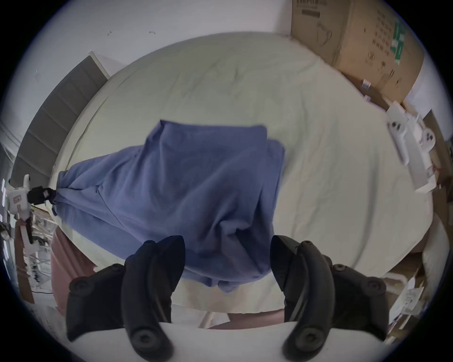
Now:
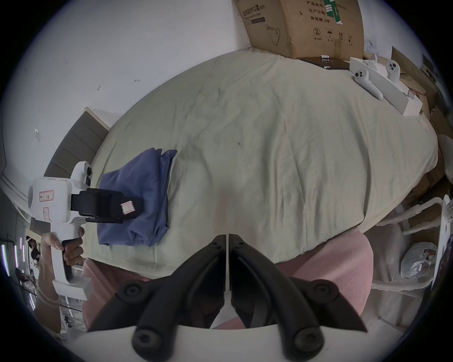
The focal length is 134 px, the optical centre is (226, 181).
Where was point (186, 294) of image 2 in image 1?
on the gripper
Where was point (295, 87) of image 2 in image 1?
[328, 109]
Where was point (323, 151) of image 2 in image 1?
[330, 216]
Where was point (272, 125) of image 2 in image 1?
[288, 155]
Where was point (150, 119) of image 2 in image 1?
[146, 81]
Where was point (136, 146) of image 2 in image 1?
[121, 112]
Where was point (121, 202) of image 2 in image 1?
moved
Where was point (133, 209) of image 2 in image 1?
moved
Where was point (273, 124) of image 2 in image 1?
[289, 154]
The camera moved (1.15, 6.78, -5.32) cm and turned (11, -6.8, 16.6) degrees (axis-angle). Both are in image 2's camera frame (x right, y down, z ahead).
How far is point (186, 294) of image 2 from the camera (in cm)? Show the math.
In image 1: it moves with the camera, so can't triangulate
Depth by eye ≈ 4.0 cm
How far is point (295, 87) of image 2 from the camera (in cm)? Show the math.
In image 1: (328, 109)
Lens distortion: too large to triangulate
Depth by eye ≈ 24.4 cm
